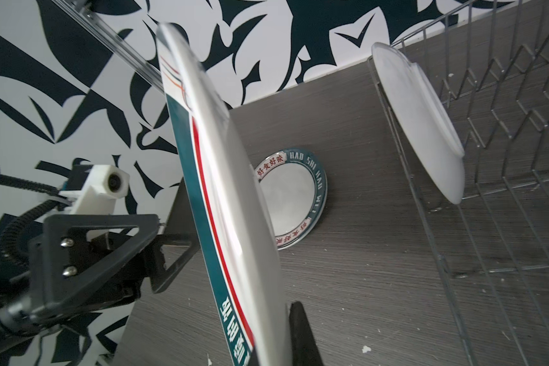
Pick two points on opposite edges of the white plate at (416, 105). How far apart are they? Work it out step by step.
Physical span: about 16.8 cm
Opposite edges: (382, 43), (462, 192)
Span in the image = sqrt((462 - 382)^2 + (192 - 43)^2) = 169 px
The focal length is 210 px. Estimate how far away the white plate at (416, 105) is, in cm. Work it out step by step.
Depth = focal length * physical span / span in the image = 210 * 16.8 / 169 = 20.9 cm
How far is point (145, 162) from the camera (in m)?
0.68
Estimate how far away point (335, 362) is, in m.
0.28
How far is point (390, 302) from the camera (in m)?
0.28
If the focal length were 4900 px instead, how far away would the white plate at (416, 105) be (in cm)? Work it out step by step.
Depth = focal length * physical span / span in the image = 4900 * 16.8 / 169 = 487.1 cm
